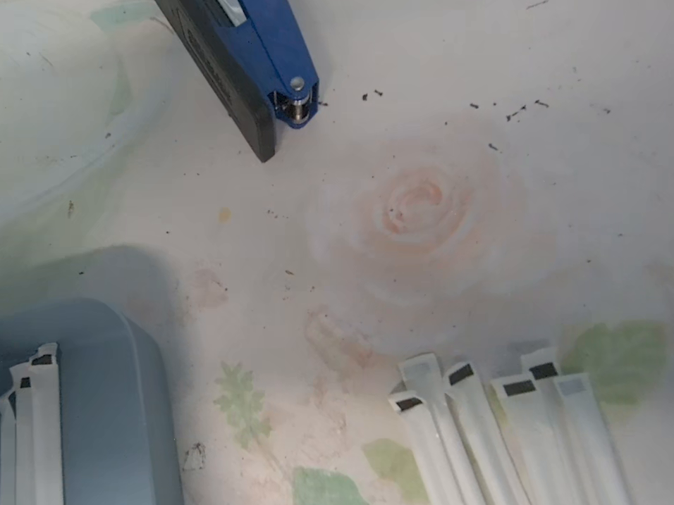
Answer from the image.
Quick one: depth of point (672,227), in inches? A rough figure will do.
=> 9
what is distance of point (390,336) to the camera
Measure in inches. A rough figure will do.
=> 8
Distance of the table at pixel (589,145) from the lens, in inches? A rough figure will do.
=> 9
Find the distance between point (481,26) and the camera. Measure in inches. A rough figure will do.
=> 10
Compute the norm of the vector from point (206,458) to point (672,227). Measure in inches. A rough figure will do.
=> 8
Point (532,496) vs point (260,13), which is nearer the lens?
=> point (532,496)
